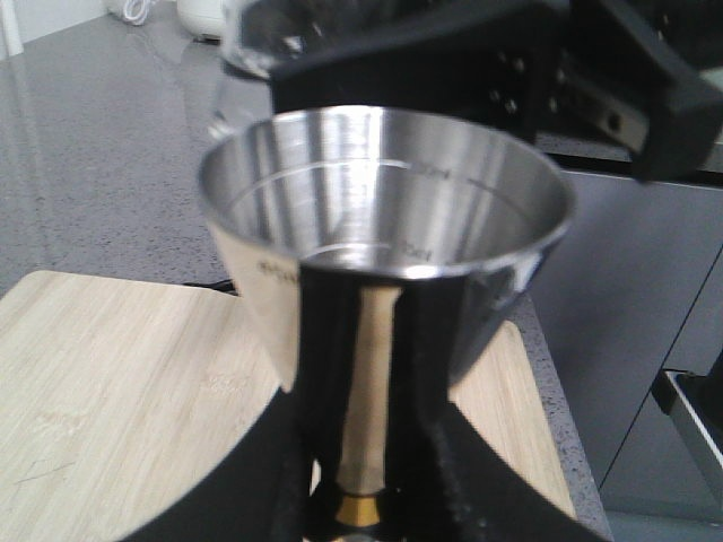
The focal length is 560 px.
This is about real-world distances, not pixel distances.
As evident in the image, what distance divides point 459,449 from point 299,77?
0.094 meters

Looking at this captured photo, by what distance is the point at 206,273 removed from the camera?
1.190 ft

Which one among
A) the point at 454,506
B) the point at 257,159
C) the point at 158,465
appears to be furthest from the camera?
the point at 158,465

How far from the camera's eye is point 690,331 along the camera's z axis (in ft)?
3.003

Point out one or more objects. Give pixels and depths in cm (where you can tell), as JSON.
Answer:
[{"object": "beaker", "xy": [251, 37]}, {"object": "steel jigger", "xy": [384, 226], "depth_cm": 10.1}]

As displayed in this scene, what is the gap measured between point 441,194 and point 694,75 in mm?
72

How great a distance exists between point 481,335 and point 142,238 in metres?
0.366

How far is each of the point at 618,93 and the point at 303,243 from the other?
0.087 metres

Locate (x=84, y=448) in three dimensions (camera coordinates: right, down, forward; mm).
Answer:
(-109, 78, 220)

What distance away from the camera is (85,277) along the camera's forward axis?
313mm

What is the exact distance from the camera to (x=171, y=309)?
29.8 cm

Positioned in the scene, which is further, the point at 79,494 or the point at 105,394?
the point at 105,394

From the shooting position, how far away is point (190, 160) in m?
0.514

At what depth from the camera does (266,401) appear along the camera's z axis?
25.0cm

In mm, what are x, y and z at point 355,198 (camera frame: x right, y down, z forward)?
(-1, -9, 99)

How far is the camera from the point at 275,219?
91 millimetres

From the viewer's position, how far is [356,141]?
0.095 metres

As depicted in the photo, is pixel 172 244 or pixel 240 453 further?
pixel 172 244
